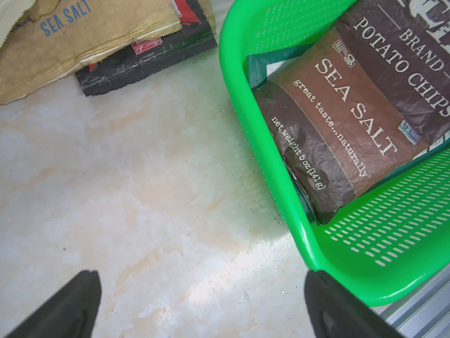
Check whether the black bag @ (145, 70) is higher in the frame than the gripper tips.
yes
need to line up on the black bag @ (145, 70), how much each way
5.4 cm to the left; 5.0 cm up
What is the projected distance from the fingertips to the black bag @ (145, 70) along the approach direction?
18.8 cm
